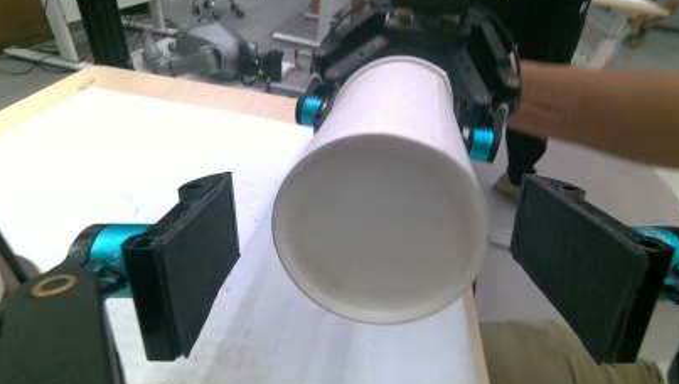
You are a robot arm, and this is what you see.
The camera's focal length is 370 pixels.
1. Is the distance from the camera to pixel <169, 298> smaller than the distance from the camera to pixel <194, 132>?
Yep
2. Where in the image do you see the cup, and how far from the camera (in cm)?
<381, 233>, 8.4 cm
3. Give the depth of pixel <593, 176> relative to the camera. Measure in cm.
158.5 cm
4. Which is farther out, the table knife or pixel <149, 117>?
I'd need a view that shows the table knife, and this one doesn't.
